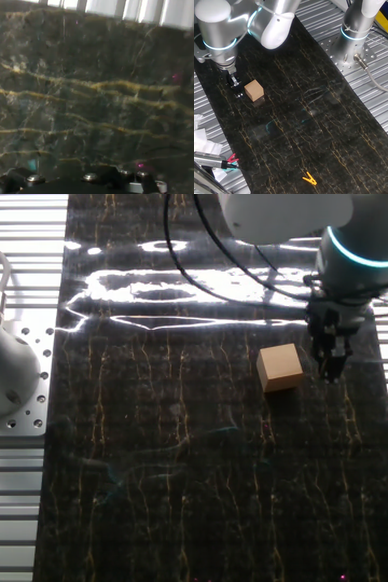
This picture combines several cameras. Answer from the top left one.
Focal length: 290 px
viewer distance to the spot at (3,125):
11.4 in
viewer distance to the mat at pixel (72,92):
11.7 in
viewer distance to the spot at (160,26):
11.9 in
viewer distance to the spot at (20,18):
11.3 in
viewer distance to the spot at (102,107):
11.8 in
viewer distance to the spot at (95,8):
11.7 in
